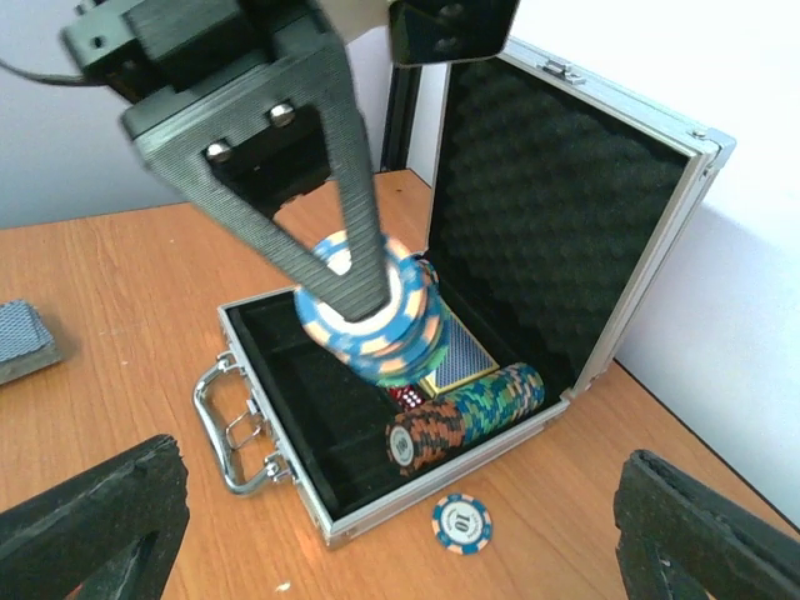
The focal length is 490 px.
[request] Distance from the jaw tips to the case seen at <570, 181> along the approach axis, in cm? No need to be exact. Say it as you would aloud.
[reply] Twenty-four centimetres.
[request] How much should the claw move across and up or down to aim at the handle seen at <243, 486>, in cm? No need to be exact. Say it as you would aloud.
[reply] Left: ten centimetres, then down: seventeen centimetres.
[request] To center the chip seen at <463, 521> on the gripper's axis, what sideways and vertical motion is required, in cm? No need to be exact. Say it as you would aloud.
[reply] Right: four centimetres, then down: twenty-one centimetres.
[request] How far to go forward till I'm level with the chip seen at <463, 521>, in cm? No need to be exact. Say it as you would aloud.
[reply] Fifteen centimetres.
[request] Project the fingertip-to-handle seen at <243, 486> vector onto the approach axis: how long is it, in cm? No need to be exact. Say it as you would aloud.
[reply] Fifteen centimetres.
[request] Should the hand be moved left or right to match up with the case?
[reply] Right.
